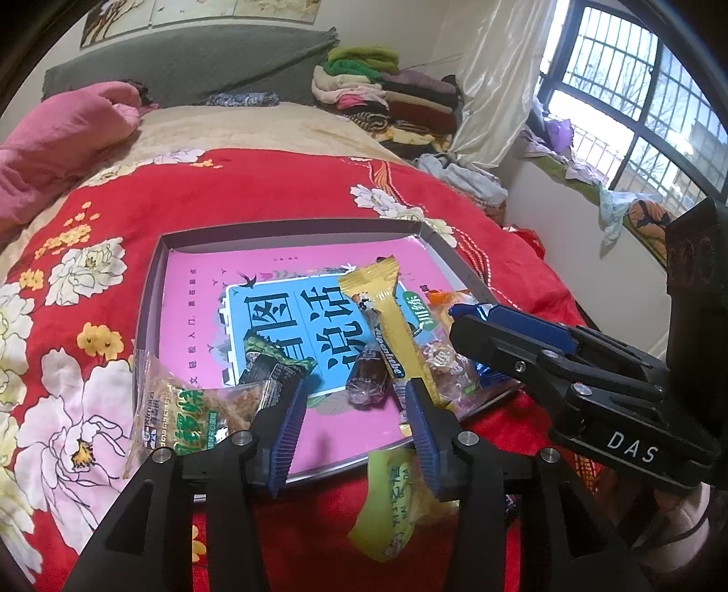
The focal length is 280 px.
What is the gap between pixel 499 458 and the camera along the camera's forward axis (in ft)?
0.22

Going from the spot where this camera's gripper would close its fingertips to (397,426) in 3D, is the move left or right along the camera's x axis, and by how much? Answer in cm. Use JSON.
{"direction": "right", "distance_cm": 2.6}

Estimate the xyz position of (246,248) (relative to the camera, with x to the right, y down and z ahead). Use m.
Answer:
(-0.111, -0.063, 0.259)

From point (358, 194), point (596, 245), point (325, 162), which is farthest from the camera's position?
point (596, 245)

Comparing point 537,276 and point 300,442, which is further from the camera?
point 537,276

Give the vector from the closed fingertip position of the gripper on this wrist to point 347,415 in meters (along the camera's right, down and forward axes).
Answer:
(-0.007, 0.033, 0.043)

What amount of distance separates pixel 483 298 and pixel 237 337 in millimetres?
233

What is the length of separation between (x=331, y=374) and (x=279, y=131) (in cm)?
82.2

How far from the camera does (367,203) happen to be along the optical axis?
410 millimetres

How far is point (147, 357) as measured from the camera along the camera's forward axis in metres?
0.11

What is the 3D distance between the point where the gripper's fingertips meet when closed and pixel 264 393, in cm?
4.7

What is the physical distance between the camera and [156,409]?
0.299ft

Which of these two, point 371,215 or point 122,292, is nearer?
point 122,292

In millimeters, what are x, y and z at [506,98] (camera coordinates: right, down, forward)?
(857, -1237, 1107)

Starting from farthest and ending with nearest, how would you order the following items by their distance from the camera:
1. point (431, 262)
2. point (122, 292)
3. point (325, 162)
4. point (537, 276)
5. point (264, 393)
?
point (325, 162)
point (537, 276)
point (431, 262)
point (122, 292)
point (264, 393)

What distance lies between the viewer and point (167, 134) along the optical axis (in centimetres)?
58.1

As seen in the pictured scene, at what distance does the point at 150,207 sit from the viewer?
27.4cm

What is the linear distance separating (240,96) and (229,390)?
1.77m

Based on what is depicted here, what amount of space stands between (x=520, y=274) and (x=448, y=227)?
129 mm

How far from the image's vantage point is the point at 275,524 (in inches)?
4.41

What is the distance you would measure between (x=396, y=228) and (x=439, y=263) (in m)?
0.07

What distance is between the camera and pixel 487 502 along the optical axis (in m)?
0.05

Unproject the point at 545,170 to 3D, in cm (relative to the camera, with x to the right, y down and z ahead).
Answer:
(111.9, -84.4, 125.3)

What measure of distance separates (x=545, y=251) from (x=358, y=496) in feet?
5.76

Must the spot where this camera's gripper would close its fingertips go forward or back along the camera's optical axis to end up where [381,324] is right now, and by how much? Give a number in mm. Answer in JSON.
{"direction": "forward", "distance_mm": 35}

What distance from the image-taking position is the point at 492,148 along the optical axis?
1.28m

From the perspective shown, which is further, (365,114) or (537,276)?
(365,114)
